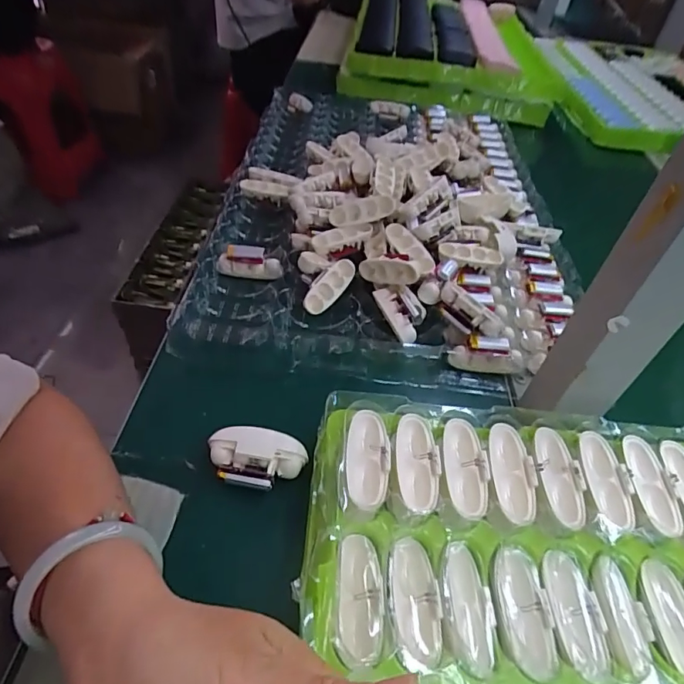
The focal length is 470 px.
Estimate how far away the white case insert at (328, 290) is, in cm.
43.5
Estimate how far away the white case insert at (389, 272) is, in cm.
42.8
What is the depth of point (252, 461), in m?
0.306
